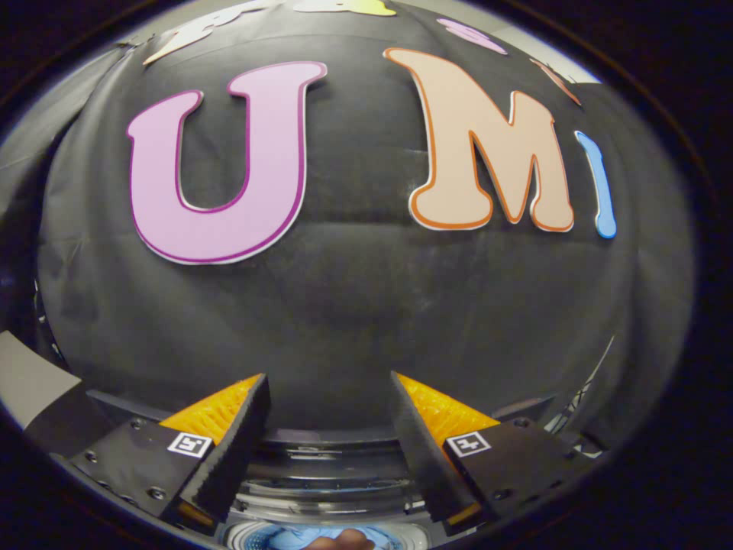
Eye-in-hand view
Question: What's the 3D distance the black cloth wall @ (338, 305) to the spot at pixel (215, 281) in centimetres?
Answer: 15.7 centimetres.

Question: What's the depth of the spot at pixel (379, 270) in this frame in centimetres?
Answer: 28.3 centimetres.

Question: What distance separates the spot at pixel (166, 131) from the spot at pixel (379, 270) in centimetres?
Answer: 36.9 centimetres.

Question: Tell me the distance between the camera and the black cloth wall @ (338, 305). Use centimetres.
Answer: 29.0 centimetres.

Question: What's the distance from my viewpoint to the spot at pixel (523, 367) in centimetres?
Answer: 36.3 centimetres.

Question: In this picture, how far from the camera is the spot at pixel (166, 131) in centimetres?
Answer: 19.9 centimetres.

